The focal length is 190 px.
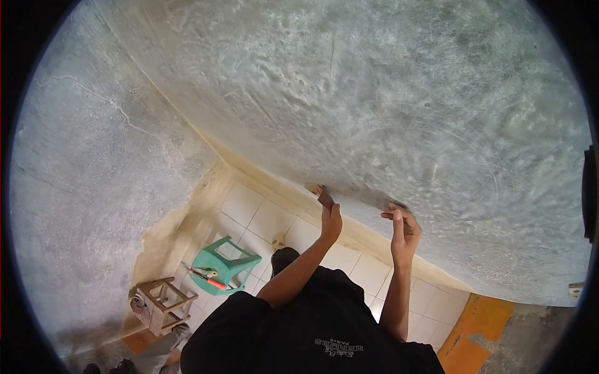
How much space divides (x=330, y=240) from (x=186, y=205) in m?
1.16

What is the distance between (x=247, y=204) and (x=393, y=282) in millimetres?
1347

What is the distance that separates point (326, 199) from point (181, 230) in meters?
1.31

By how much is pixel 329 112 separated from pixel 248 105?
18.8cm

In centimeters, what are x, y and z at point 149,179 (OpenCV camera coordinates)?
(-82.7, -8.0, 78.4)

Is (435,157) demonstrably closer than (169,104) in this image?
Yes

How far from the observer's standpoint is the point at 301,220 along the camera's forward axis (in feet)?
5.03

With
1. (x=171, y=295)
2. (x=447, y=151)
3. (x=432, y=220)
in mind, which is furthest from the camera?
(x=171, y=295)

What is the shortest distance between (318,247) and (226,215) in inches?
50.24

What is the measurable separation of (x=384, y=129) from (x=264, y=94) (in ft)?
0.62

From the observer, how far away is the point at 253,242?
4.892 ft

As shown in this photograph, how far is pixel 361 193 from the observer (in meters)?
0.44

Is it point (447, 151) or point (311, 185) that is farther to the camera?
point (311, 185)

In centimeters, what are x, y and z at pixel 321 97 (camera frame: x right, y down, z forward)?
(2.2, -11.9, 21.3)

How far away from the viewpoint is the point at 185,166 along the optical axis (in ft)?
3.31

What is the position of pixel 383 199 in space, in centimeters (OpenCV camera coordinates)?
(16.9, 1.2, 38.3)

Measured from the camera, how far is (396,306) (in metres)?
0.35

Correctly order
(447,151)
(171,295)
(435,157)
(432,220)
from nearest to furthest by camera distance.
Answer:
(447,151), (435,157), (432,220), (171,295)

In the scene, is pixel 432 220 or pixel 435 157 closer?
pixel 435 157

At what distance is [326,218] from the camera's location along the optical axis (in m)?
0.54

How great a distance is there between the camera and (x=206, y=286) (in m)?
0.98

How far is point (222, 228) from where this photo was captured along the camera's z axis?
1538 mm

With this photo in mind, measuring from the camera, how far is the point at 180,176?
101.8 cm
